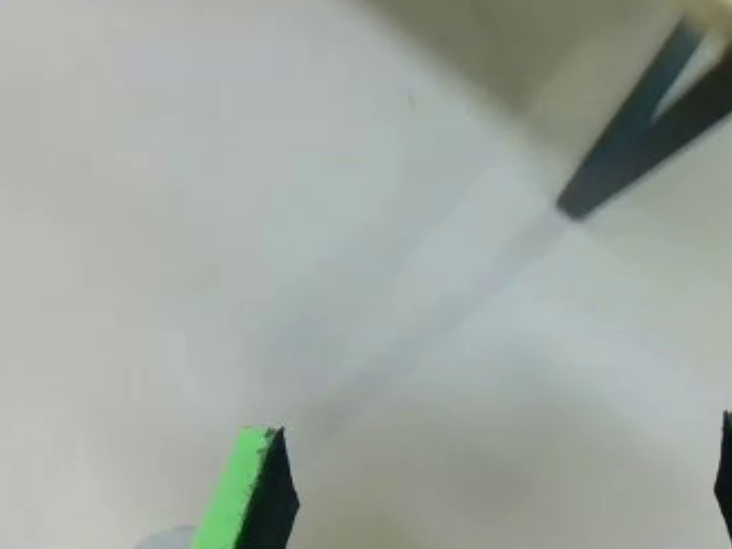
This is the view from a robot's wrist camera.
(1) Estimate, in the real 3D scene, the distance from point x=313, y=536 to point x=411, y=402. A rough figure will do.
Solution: roughly 2 inches
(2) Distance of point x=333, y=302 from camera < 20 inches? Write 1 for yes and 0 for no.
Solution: 1
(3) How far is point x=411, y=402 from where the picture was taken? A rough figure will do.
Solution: roughly 11 inches
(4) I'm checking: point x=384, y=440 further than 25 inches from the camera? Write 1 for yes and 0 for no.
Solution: 0
